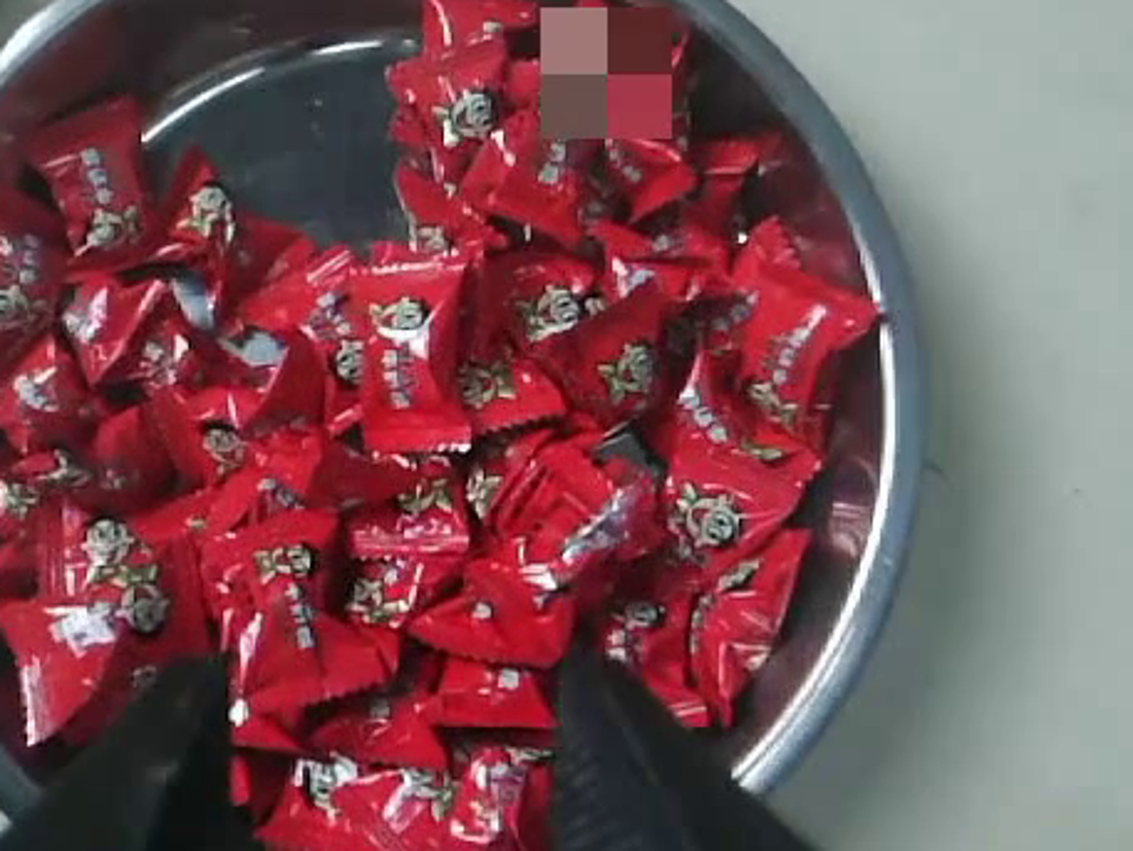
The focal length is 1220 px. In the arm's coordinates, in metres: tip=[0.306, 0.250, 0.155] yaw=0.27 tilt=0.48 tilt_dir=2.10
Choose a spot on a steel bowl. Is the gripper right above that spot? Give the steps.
Steel bowl: at (251, 21)
Where the gripper would land: (472, 642)
Offset right in the picture ~ -0.058 m
Offset up in the picture ~ 0.148 m
Picture right, in the arm's axes = (cos(yaw), sin(yaw)) = (cos(0.27), sin(0.27)) = (0.964, 0.267)
Picture up, in the arm's axes = (-sin(yaw), cos(yaw)) = (-0.267, 0.964)
Move = offset right * picture right + offset up * picture up = -0.058 * (0.964, 0.267) + 0.148 * (-0.267, 0.964) = (-0.095, 0.127) m
Goal = tip + move = (0.306, 0.250) + (-0.095, 0.127) = (0.211, 0.377) m
Length of the move = sqrt((-0.095)**2 + 0.127**2) = 0.159 m
Lined up (within 0.02 m)? 0.159 >= 0.02, so no
